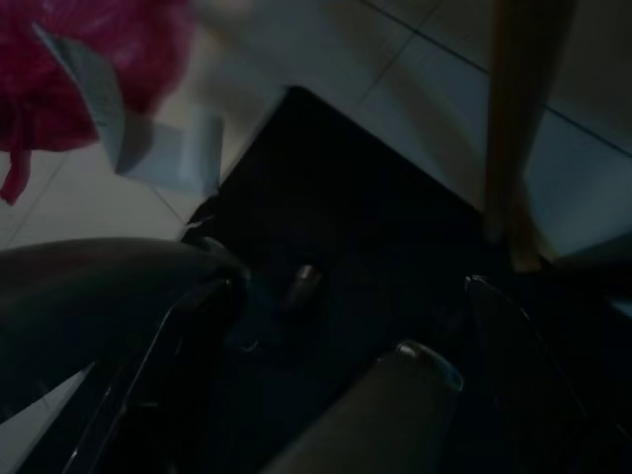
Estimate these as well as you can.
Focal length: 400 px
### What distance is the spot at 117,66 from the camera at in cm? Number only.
33.2

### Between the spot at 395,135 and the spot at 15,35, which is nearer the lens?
spot at 15,35

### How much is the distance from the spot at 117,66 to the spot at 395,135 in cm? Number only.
50.3

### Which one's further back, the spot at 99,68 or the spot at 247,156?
spot at 247,156

